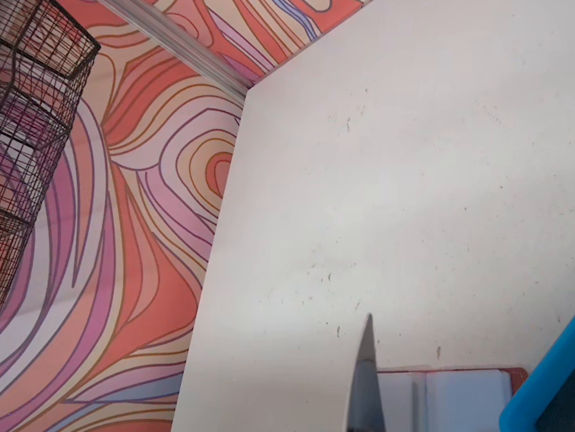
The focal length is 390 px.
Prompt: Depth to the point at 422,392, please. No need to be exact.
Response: 12 inches

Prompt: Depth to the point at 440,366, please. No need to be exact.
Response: 12 inches

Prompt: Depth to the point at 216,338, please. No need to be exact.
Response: 24 inches

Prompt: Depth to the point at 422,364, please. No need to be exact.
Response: 13 inches

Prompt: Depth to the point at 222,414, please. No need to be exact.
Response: 20 inches

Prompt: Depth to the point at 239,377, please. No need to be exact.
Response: 20 inches

